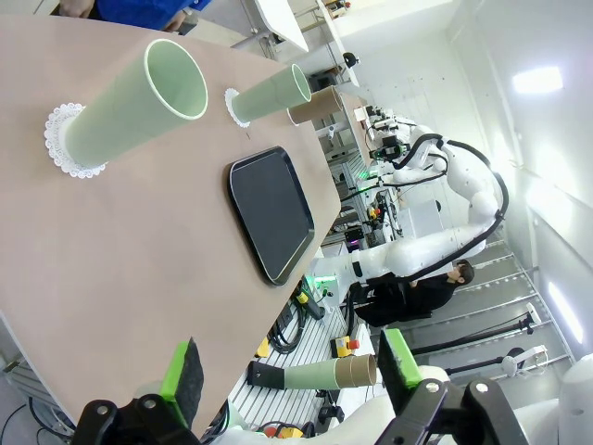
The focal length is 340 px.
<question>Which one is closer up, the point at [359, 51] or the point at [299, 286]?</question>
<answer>the point at [299, 286]</answer>
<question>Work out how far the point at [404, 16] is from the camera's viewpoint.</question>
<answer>approx. 368 cm</answer>
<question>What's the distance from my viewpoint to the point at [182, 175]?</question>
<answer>approx. 50 cm</answer>
